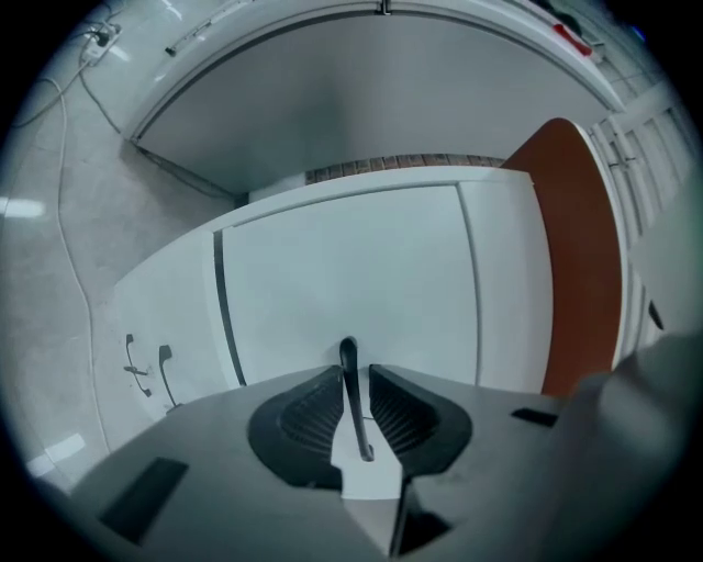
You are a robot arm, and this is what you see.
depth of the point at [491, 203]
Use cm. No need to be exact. That's 9 centimetres.
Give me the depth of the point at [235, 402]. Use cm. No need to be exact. Estimated at 5 centimetres.
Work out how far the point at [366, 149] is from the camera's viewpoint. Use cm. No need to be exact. 51 centimetres, roughly.
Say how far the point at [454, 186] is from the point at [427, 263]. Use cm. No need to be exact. I get 7 centimetres.
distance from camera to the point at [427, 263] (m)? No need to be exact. Roughly 0.11 metres.
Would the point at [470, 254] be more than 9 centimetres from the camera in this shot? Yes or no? yes
